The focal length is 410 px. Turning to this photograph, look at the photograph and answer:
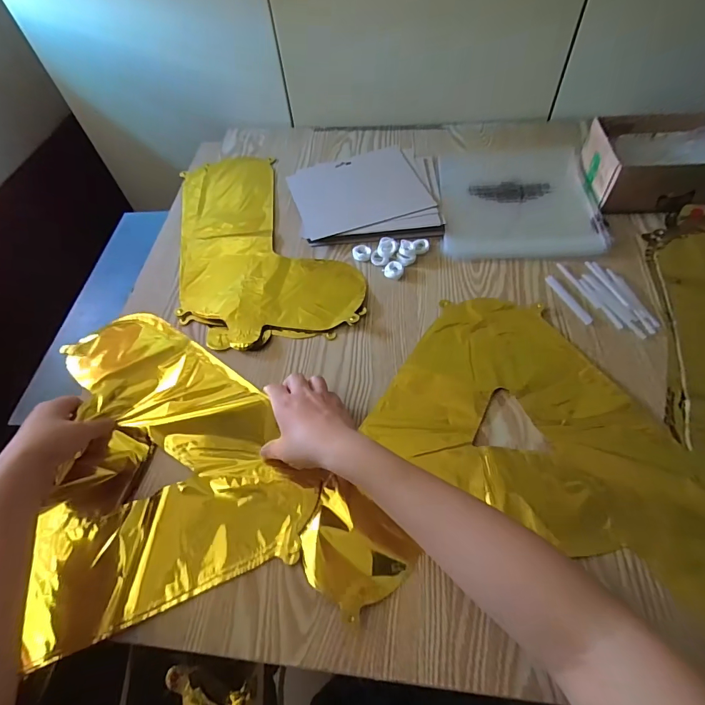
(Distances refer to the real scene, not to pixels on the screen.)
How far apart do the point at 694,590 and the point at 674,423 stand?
152 mm

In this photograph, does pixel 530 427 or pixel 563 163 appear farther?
pixel 563 163

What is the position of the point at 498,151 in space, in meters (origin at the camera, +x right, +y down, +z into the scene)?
(0.248, -0.343, 0.704)

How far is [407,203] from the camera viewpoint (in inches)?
23.98

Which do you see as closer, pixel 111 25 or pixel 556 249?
pixel 556 249

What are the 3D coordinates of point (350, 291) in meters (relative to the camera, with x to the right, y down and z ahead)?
(-0.004, -0.080, 0.536)

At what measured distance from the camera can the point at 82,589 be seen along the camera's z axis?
36.2cm

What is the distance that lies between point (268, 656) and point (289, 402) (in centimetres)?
20.6

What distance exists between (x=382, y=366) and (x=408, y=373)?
31mm

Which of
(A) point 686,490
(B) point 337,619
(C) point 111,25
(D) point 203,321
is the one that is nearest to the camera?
(B) point 337,619

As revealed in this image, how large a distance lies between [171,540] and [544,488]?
0.35m

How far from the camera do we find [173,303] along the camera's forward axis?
0.55 m

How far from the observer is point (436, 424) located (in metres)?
0.43

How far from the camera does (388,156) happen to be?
0.68 m

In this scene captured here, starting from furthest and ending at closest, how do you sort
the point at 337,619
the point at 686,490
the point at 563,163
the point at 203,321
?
the point at 563,163 > the point at 203,321 > the point at 686,490 > the point at 337,619

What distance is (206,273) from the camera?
1.877 ft

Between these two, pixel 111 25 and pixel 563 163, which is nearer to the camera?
pixel 563 163

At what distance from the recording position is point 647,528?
0.36m

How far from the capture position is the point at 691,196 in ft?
1.85

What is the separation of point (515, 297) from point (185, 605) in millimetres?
484

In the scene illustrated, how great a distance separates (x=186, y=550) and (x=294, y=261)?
0.39 metres

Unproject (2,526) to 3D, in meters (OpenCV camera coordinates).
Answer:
(-0.273, 0.136, 0.306)

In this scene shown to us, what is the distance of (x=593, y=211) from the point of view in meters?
0.58
